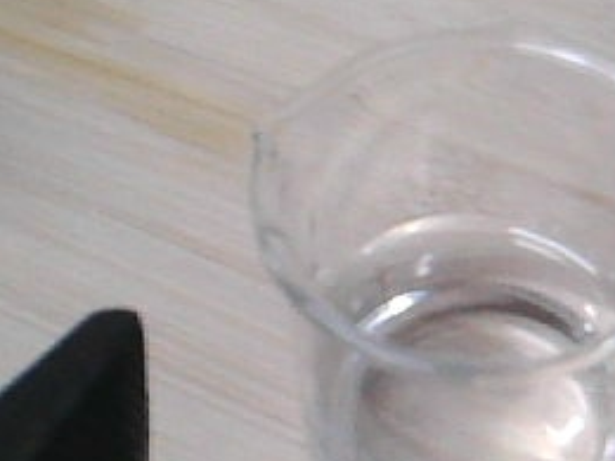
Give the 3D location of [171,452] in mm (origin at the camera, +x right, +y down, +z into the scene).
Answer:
(-19, 31, 175)

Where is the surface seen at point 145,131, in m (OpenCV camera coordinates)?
(-0.030, -0.019, 0.220)

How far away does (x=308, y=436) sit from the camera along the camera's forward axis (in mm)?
170

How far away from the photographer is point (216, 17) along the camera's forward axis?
240 mm

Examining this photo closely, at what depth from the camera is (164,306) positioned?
192 mm

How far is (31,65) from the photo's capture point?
0.770 ft

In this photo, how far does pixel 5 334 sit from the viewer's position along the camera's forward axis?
0.192 m

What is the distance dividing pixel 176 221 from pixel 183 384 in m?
0.033

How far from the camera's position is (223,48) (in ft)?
0.764

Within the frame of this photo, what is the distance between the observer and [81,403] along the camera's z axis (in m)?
0.099

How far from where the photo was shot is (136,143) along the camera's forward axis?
21.7 centimetres

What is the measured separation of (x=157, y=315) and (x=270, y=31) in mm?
71

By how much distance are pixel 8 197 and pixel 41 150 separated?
0.038 ft

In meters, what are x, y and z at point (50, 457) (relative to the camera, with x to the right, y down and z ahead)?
(-0.019, 0.017, 0.093)

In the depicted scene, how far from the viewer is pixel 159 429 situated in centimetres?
17.7
